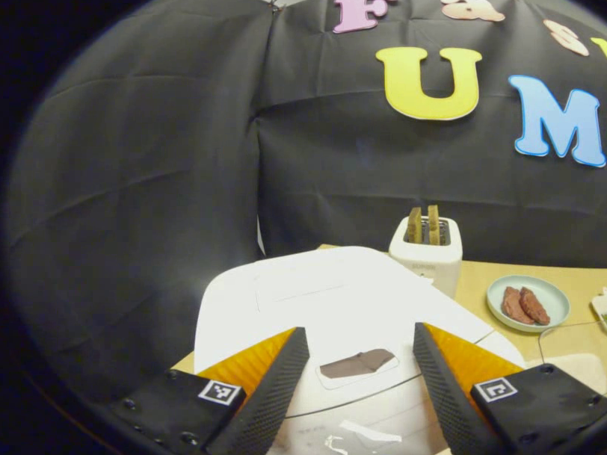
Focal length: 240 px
How far back from the lens is the surface at [443, 139]? Answer in cm. No need to be exact. Just the number.
56
What distance is there between the surface at [368, 214] and the surface at [507, 311]? Answer in cm. No need to be exact. Just the number.
55
How far from the camera would you say the surface at [368, 214] is? Answer in cm. No need to be exact. Just the number.
78
From the camera, how far is the surface at [451, 231]? Answer in cm. No need to be exact. Just the number.
43
Which would the camera see as farther away: the surface at [196, 169] or the surface at [434, 364]?
surface at [196, 169]
Which one is closer up, the surface at [507, 311] or the surface at [390, 118]?
surface at [507, 311]
Please estimate how far the surface at [451, 231] lies from the surface at [390, 118]. Answer in cm. No need to be exact. Just the number.
46
What distance is there between the surface at [196, 169] and the surface at [443, 139]? Answer in cm. No need to be exact. Just the number.
83
